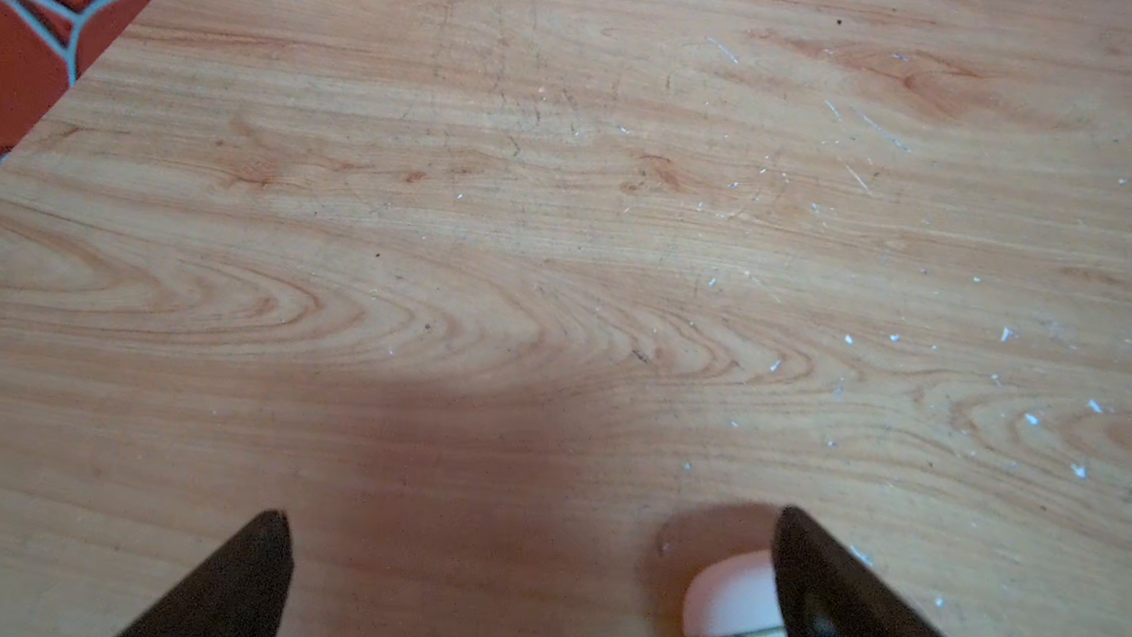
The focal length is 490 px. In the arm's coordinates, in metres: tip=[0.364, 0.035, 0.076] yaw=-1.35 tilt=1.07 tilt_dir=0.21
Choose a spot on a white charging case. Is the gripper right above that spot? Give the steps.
White charging case: at (729, 622)
Going straight down, the gripper lands at: (517, 567)
Gap right in the picture ≈ 0.052 m
Gap up in the picture ≈ -0.014 m
Picture right, in the arm's axes = (cos(yaw), sin(yaw)) = (cos(-1.35), sin(-1.35)) = (0.219, -0.976)
Picture up, in the arm's axes = (-sin(yaw), cos(yaw)) = (0.976, 0.219)
Move = gap right × picture right + gap up × picture up = 0.052 × (0.219, -0.976) + (-0.014) × (0.976, 0.219) = (-0.002, -0.054) m
New position = tip + move = (0.364, 0.035) + (-0.002, -0.054) = (0.362, -0.019) m
Length of the move = √((-0.002)² + (-0.054)²) = 0.054 m
Lined up (within 0.02 m)? 0.054 ≥ 0.02, so no
